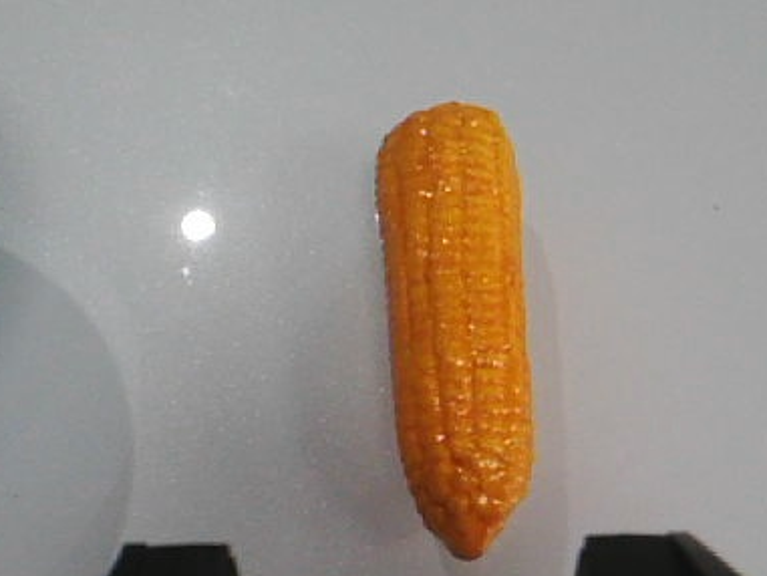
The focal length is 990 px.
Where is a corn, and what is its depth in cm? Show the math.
Pixel: (445, 166)
Endpoints: (441, 106), (479, 555)
Apparent size = sqrt((479 - 441)**2 + (555 - 106)**2) = 451 px
Physical size ~ 13.1 cm
Depth = focal length * physical size / apparent size = 990 * 13.1 / 451 = 28.8 cm
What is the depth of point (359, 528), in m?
0.292
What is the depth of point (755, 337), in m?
0.308
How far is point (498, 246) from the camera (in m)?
0.278
